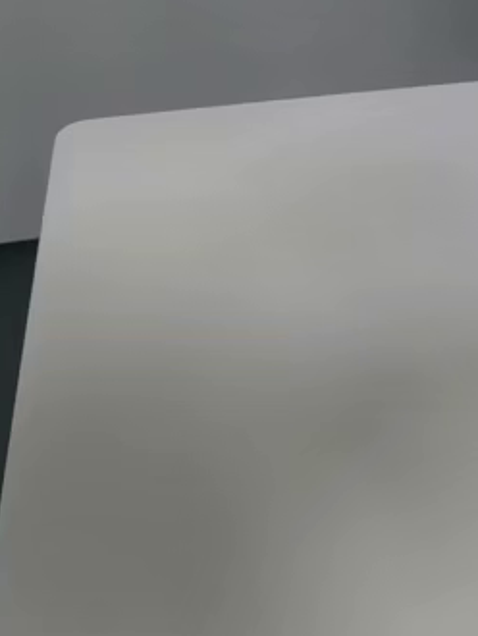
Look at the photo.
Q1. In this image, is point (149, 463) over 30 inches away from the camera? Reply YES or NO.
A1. NO

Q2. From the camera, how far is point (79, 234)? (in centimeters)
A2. The depth is 75.7 centimeters.

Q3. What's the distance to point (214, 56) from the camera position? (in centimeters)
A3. Maybe 167.9 centimeters.

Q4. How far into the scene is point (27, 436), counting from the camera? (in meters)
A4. Approximately 0.552 meters.

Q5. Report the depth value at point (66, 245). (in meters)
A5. I'd estimate 0.742 meters.

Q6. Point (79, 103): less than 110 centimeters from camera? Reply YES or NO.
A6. NO

